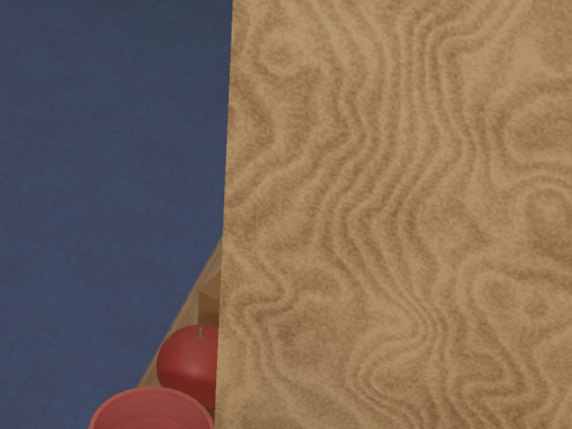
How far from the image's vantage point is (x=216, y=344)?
149.2 centimetres

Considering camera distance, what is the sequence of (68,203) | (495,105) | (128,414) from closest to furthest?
(495,105) < (128,414) < (68,203)

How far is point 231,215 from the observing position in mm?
1236

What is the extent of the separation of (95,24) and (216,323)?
5.319ft

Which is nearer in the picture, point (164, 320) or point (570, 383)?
point (570, 383)

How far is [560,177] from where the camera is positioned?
1133mm

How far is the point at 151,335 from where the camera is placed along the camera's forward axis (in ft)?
8.773

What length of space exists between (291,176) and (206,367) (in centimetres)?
31.5

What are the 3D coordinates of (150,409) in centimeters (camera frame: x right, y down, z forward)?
(-9.0, 12.9, 143.4)

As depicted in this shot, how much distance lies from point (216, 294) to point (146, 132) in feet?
4.670

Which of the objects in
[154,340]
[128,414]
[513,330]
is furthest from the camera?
[154,340]

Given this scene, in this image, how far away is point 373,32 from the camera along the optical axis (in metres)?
1.116

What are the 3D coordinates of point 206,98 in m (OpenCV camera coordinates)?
(-0.111, -0.161, 3.019)

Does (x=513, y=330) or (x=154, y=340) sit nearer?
(x=513, y=330)

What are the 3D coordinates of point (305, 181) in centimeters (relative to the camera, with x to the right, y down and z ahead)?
(1.1, -1.8, 119.9)

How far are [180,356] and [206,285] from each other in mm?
87

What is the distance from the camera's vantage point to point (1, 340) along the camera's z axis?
104.53 inches

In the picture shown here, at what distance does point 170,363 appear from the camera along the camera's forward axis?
1489 mm

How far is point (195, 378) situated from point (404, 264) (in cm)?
31.1

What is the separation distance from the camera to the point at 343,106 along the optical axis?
1.155 m

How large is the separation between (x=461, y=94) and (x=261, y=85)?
0.372ft

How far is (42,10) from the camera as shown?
10.333 ft

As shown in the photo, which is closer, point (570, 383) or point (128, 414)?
point (570, 383)
